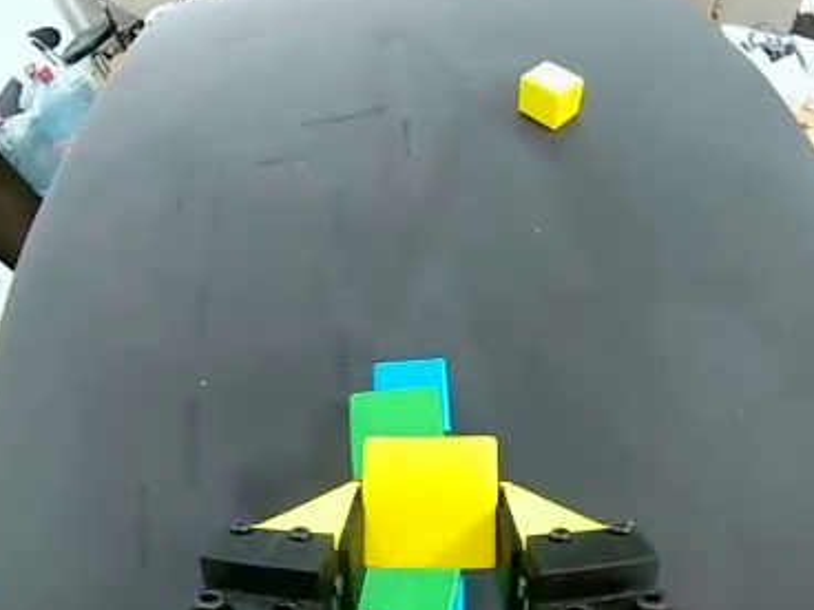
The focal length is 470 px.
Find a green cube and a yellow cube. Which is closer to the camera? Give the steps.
Green cube: pixel (410, 412), depth ≈ 15.1 cm
Yellow cube: pixel (551, 91), depth ≈ 26.1 cm
Compare the depths: 15.1 < 26.1
Closer: green cube
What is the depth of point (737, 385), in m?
0.20
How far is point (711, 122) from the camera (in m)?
0.29
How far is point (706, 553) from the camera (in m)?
0.17
